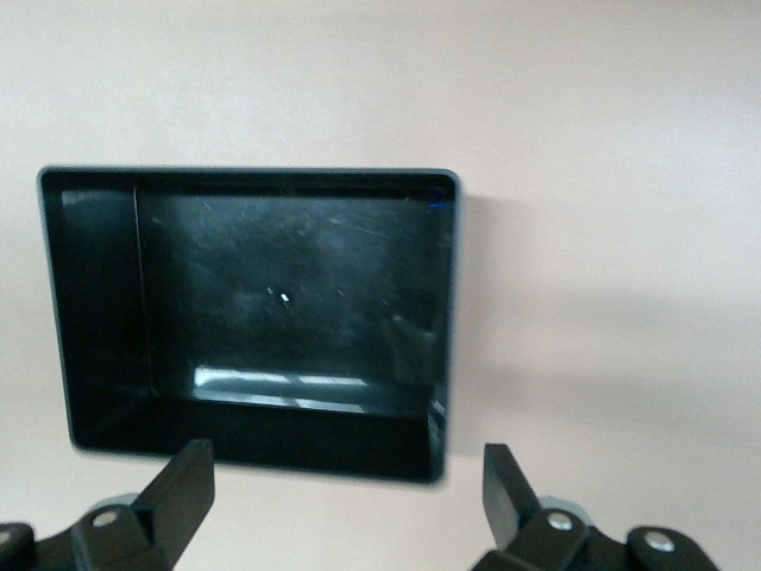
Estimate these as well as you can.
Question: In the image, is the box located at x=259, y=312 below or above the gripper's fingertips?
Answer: above

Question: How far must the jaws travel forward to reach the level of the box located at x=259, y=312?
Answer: 273 millimeters

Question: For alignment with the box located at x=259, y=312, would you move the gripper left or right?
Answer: left

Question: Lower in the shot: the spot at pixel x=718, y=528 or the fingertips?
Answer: the spot at pixel x=718, y=528

